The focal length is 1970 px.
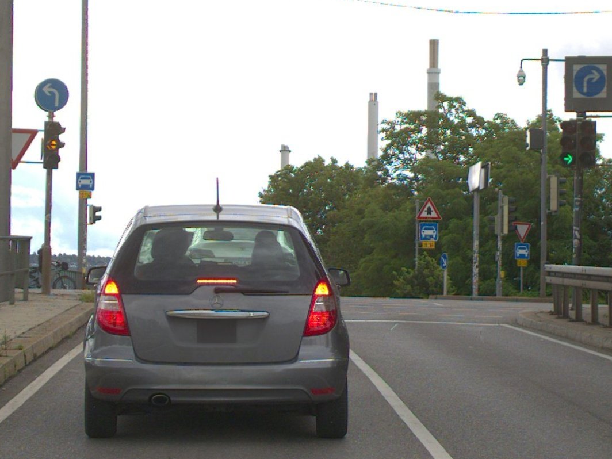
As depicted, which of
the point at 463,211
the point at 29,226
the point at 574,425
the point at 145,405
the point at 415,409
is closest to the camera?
the point at 145,405

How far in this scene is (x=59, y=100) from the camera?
3545 centimetres

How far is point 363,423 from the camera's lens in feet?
46.4

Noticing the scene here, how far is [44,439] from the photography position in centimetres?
1294

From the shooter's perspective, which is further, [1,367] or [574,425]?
[1,367]

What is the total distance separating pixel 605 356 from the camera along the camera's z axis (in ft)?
74.6

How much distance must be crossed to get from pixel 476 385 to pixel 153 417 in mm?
5630

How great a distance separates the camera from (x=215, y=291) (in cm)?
1227

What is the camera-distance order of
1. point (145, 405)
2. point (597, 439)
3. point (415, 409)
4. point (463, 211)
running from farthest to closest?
point (463, 211) → point (415, 409) → point (597, 439) → point (145, 405)

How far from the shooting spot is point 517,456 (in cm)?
1230

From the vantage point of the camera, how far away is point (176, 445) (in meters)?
12.6

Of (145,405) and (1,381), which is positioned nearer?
(145,405)

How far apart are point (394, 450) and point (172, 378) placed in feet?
5.04

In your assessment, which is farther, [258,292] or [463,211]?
[463,211]

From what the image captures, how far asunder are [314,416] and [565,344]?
12887 mm

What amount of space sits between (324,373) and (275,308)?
51 centimetres

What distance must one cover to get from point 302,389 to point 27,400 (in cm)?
390

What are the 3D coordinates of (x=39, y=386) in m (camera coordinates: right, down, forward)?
(-2.25, 1.32, 16.62)

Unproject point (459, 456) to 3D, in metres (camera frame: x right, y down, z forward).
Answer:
(0.96, 1.41, 12.31)

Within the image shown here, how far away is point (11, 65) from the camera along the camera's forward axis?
31.6 m

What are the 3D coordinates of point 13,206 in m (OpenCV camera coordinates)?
(-4.69, -0.36, 31.58)

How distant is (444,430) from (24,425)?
116 inches

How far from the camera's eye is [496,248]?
212 feet
